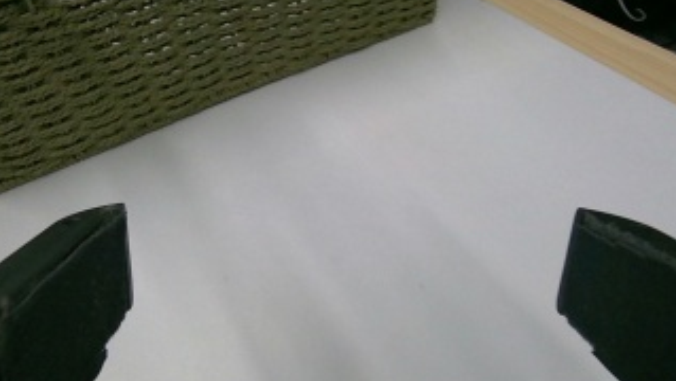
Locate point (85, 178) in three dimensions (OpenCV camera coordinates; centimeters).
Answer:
(-16.6, -0.8, 29.0)

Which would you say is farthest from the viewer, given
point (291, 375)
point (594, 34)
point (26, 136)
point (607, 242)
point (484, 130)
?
point (594, 34)

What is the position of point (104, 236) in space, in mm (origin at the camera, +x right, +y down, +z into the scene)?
(-40, 8, 75)

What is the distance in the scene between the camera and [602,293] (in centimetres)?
8.5

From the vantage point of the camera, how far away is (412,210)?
26.8 centimetres

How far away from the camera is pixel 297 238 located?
0.832 feet

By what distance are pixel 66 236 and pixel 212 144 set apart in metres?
0.248

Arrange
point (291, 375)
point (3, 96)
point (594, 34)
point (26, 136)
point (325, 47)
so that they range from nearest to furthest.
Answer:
point (291, 375), point (3, 96), point (26, 136), point (325, 47), point (594, 34)

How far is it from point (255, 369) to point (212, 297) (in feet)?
0.141

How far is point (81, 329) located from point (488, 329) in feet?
0.630

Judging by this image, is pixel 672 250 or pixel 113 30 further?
pixel 113 30

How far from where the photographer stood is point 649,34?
5.167 feet

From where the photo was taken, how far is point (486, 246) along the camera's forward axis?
0.251 m

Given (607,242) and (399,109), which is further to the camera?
(399,109)

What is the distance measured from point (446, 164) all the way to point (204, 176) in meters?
0.155

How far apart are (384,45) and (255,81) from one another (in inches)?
4.69

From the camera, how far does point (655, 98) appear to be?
350 mm

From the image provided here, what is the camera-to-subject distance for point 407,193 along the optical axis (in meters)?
0.281

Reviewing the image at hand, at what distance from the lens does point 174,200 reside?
279 mm

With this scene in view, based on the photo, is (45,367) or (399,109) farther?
(399,109)

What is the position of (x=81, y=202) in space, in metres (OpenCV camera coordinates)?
(-0.162, 0.007, 0.277)

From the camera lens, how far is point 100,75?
0.886 feet

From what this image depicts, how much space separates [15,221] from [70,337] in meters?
0.254
